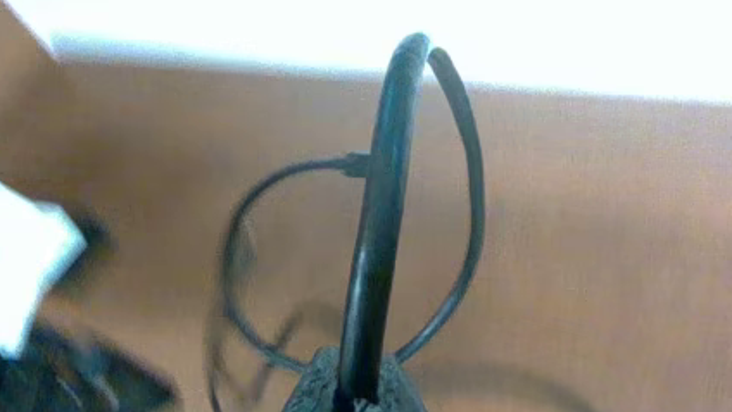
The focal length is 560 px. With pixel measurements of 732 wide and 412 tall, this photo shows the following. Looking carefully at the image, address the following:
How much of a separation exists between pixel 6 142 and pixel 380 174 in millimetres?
894

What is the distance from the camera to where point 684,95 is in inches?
19.99

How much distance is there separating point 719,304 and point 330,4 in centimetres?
44.8

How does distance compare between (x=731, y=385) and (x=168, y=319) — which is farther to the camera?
(x=168, y=319)

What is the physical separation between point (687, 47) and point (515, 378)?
12.32 inches

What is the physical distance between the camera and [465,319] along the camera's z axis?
445mm

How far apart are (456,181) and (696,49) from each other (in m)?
0.232

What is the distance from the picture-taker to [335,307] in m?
0.484

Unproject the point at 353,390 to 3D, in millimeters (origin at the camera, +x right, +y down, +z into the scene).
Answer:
(-2, 26, 79)

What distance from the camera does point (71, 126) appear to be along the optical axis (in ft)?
2.544

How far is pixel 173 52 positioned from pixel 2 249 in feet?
1.720

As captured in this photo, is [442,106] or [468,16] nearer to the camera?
[468,16]

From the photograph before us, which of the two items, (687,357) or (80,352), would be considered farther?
(687,357)

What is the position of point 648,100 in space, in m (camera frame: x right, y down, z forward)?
(0.264, -0.099, 0.519)

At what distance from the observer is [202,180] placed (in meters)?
0.630

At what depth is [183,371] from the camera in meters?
0.489

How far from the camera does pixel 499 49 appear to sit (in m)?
0.548

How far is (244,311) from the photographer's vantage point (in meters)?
0.509

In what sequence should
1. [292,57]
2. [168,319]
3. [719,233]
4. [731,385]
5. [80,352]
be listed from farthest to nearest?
[292,57] > [168,319] > [719,233] > [731,385] > [80,352]

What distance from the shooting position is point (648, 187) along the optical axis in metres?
0.468

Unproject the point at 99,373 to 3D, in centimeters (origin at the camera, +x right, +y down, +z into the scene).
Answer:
(-13.7, 8.6, 28.9)

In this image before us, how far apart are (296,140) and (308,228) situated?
5.00 inches

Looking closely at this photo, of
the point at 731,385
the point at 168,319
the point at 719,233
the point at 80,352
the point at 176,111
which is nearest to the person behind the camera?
the point at 80,352
